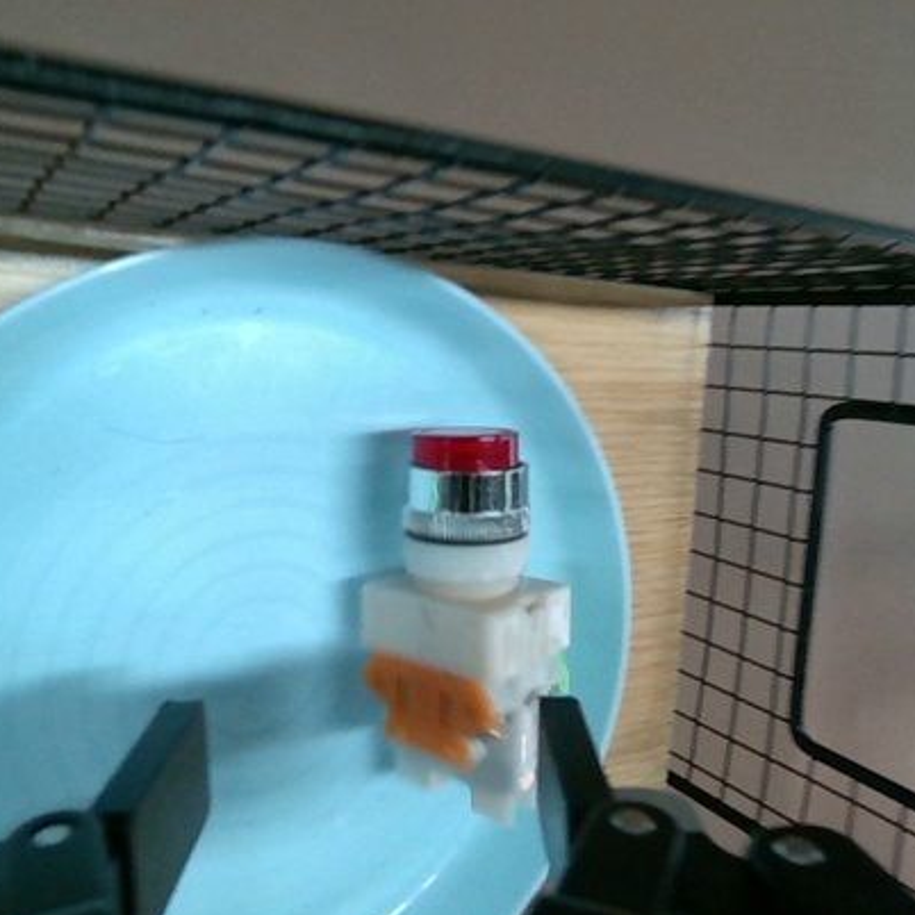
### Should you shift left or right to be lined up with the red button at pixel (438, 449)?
Right, no doubt.

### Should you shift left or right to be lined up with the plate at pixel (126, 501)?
Left, no doubt.

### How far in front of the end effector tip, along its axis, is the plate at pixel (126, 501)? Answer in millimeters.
It's 18 millimeters.

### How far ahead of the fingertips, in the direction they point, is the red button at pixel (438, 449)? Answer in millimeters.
Roughly 40 millimeters.

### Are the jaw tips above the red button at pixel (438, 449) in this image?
No.

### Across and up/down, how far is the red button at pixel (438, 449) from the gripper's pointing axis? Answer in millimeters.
You'd move 12 millimeters to the right and 50 millimeters up.

